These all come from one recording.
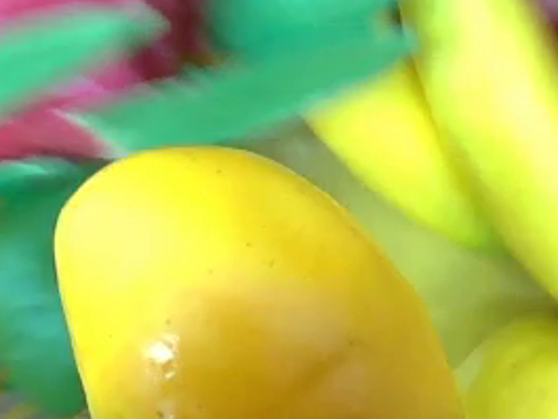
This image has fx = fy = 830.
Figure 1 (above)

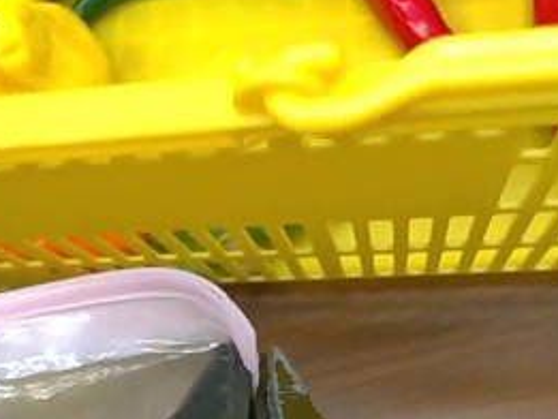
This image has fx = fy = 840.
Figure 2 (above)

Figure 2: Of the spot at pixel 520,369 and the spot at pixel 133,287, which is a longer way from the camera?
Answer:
spot at pixel 520,369
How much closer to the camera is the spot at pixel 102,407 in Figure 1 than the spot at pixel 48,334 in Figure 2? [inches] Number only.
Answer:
1
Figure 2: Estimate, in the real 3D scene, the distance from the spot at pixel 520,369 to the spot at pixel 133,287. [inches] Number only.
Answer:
11
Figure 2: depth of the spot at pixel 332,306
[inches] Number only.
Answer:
16
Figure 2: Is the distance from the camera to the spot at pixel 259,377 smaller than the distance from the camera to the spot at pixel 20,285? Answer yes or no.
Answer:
yes
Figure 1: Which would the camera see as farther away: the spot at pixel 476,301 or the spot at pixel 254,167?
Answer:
spot at pixel 476,301
